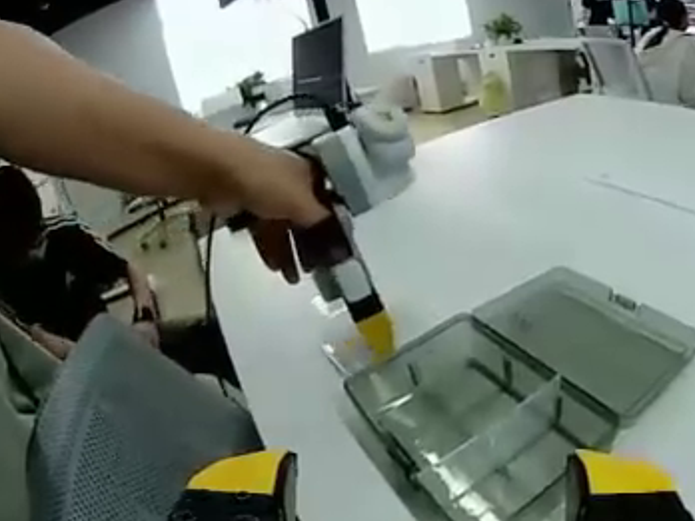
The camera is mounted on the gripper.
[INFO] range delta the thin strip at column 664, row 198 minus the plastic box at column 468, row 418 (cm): 17.5
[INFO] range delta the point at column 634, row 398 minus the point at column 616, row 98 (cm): -78.0
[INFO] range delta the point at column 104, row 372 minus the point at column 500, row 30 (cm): -337.6
